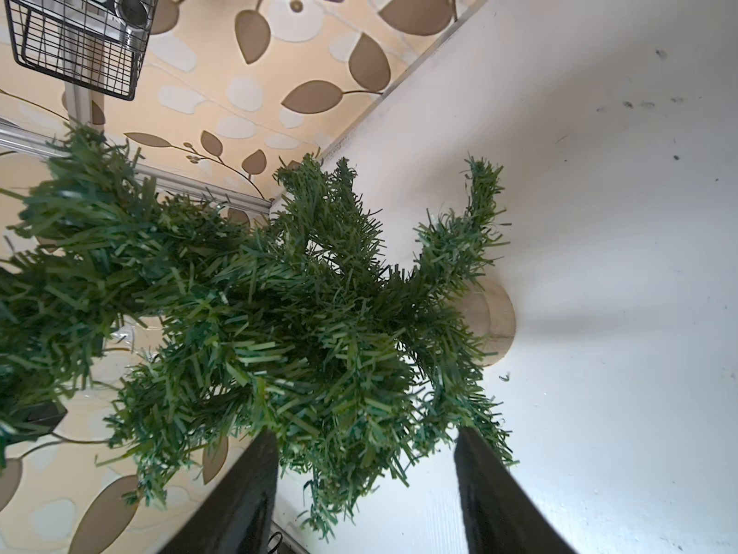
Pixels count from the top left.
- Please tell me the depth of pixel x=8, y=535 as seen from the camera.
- Roughly 0.530 metres.
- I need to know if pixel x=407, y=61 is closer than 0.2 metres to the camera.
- No
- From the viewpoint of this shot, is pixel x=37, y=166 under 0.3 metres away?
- No
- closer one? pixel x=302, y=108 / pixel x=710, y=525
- Pixel x=710, y=525 is in front.
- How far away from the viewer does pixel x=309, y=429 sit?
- 0.144 metres from the camera.
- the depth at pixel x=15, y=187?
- 0.598 metres.
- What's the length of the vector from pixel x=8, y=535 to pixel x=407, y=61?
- The distance is about 1.022 metres.
